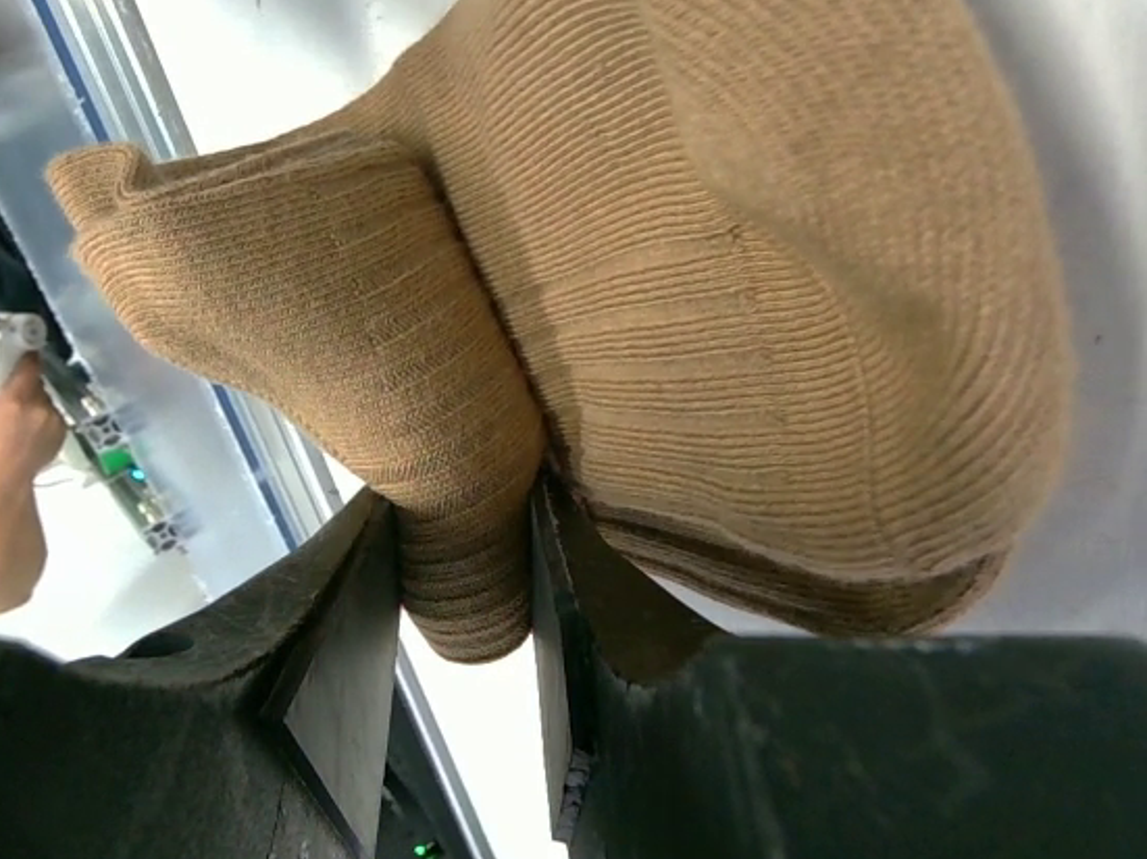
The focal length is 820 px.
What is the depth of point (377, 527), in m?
0.116
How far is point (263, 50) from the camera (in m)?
0.173
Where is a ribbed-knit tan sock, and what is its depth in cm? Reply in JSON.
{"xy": [715, 132], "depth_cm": 7.5}
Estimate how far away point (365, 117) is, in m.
0.135
